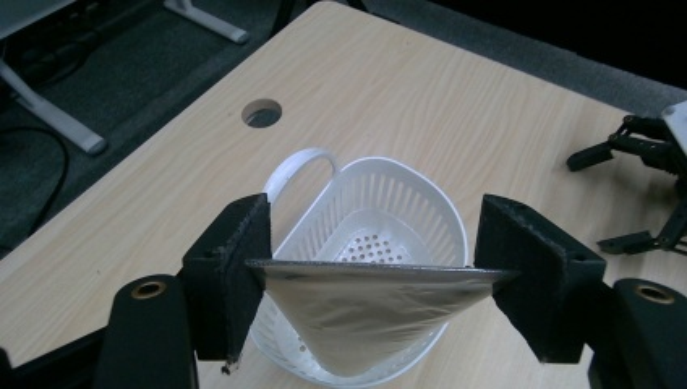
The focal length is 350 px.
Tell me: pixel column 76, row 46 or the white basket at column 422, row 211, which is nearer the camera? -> Pretty sure it's the white basket at column 422, row 211.
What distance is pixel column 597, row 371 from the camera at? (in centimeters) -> Estimated at 6.5 centimeters.
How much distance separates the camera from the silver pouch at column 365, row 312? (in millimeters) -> The depth is 87 millimeters.
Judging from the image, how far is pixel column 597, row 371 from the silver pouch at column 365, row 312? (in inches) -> Just about 1.9 inches.
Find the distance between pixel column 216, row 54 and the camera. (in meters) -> Looks like 1.535 meters.
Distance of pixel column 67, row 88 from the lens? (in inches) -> Pixel column 67, row 88 sits about 56.3 inches away.
